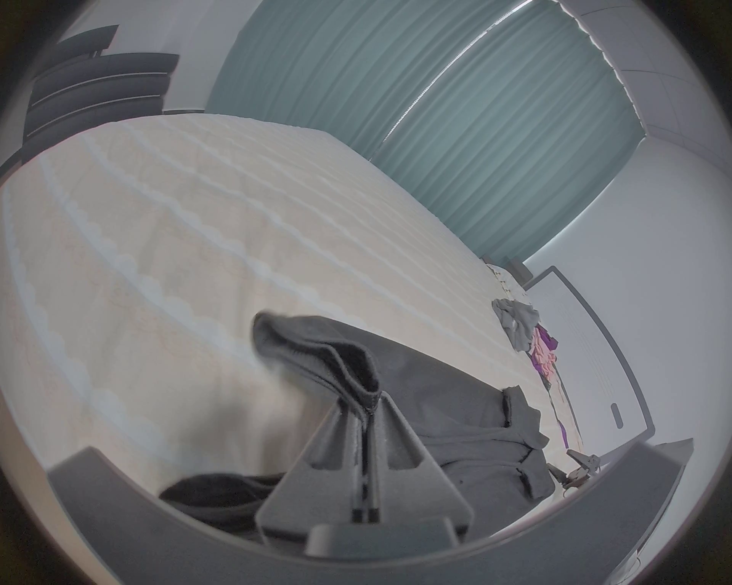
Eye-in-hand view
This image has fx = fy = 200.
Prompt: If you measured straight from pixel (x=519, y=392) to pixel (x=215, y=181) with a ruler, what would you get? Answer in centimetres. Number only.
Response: 62.1

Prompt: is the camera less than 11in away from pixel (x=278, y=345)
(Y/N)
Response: Y

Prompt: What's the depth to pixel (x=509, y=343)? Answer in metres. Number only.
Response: 0.539

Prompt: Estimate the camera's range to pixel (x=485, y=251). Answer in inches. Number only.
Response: 65.7

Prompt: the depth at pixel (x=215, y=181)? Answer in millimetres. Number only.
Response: 193

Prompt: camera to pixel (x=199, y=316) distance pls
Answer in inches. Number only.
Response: 4.4

